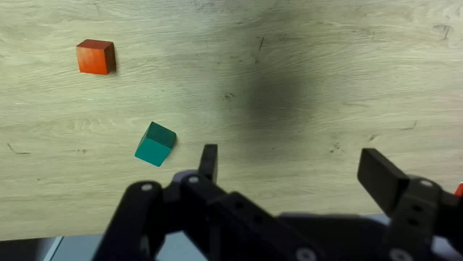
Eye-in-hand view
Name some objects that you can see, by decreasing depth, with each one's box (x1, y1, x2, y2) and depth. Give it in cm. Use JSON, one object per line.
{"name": "teal cube", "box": [135, 122, 176, 166], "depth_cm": 45.7}
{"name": "orange cube", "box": [76, 40, 116, 75], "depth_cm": 37.8}

